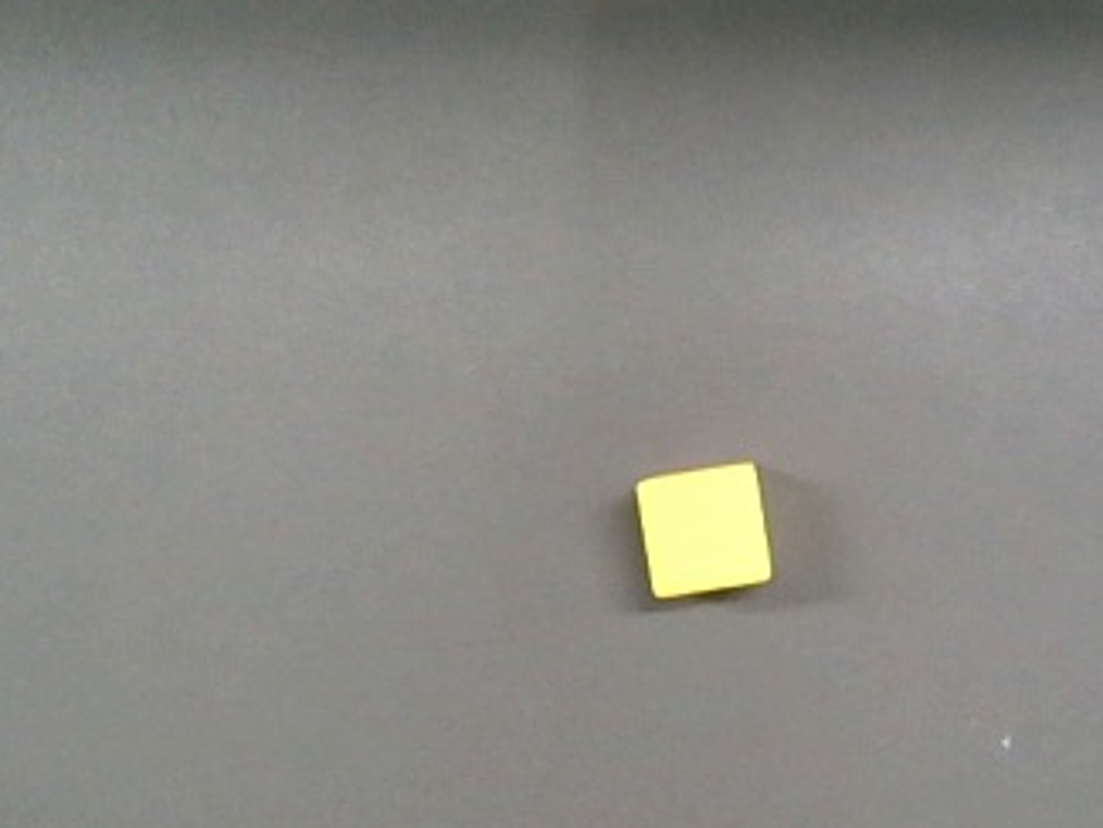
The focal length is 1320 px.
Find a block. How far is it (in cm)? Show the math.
Position in the image: (707, 548)
Opposite edges: (694, 469), (715, 593)
Span in the image = sqrt((715 - 694)^2 + (593 - 469)^2) = 126 px
Physical span: about 5.2 cm
Depth = focal length * physical span / span in the image = 1320 * 5.2 / 126 = 54.5 cm
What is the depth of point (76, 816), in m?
0.633
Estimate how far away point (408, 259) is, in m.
0.595
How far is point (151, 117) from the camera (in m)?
0.595
